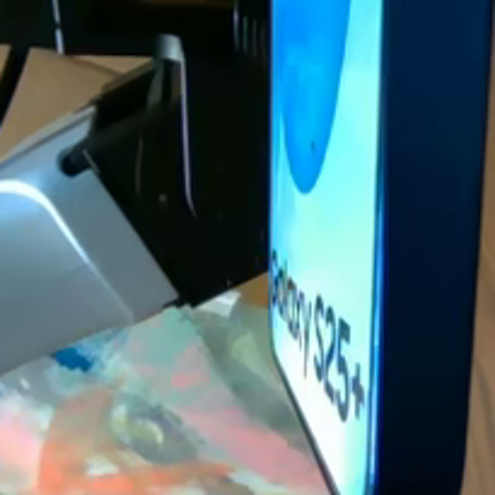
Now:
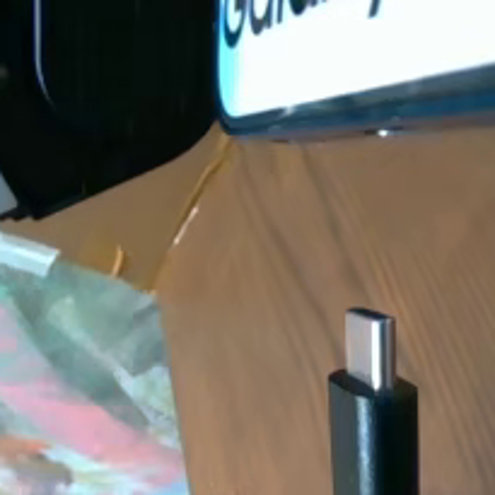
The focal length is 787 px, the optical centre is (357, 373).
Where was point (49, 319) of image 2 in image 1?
[232, 355]
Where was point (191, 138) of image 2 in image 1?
hidden
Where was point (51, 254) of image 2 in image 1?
[233, 297]
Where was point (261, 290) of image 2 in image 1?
hidden
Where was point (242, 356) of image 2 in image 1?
hidden
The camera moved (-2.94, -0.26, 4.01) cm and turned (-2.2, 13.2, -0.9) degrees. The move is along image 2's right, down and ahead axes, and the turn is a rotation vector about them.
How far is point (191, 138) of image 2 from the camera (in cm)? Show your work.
In image 1: hidden, so can't triangulate
Depth by eye ≈ 19.0 cm
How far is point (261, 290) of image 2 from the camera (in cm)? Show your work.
In image 1: hidden, so can't triangulate
Depth by eye ≈ 63.4 cm
